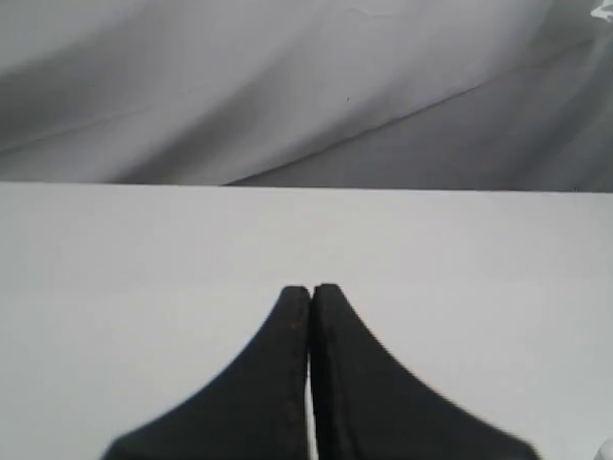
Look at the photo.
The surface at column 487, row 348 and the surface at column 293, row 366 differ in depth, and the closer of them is the surface at column 293, row 366.
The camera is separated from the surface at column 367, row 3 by 33.0 inches.
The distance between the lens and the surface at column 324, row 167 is 38.7 inches.
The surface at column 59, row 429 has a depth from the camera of 13.9 inches.
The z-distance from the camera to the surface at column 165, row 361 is 16.3 inches.
